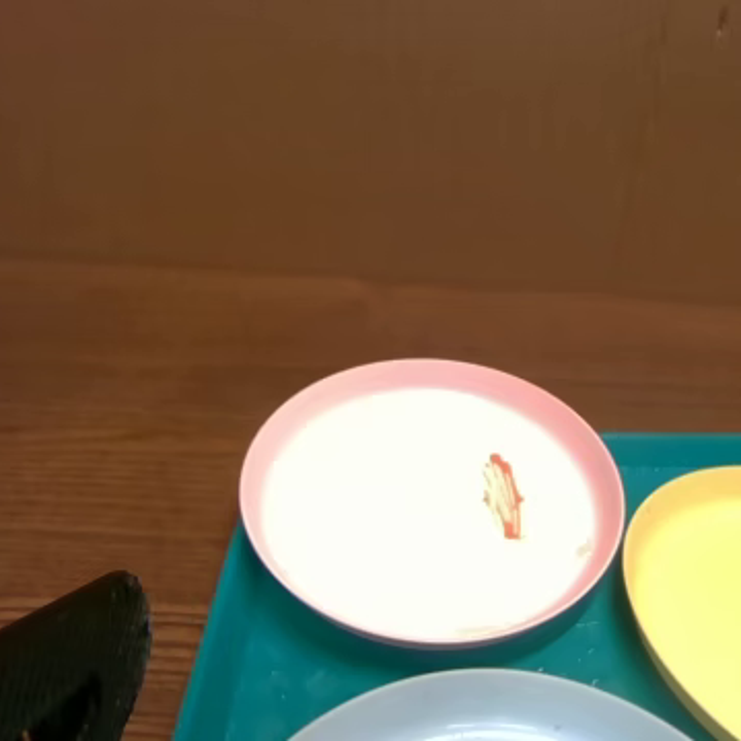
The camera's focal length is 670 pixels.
**Question:** After a top-bottom mirror of this image, would the part of the white plate @ [488, 709] sit in the left or right half?
**Answer:** Right

**Question:** Suppose you stand behind the camera facing the same way. Which shoulder, left or right, is the white plate @ [488, 709] closer to?
**Answer:** Right

